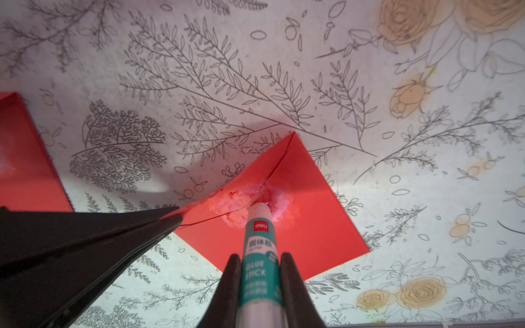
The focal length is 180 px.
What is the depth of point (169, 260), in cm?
16.0
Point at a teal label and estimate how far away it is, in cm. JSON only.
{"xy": [261, 280], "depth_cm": 6.9}
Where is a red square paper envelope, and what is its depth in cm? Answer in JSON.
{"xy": [316, 231], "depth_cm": 14.6}
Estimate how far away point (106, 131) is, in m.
0.111
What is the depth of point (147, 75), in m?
0.100
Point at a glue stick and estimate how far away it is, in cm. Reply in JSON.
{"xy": [261, 304], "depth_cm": 6.3}
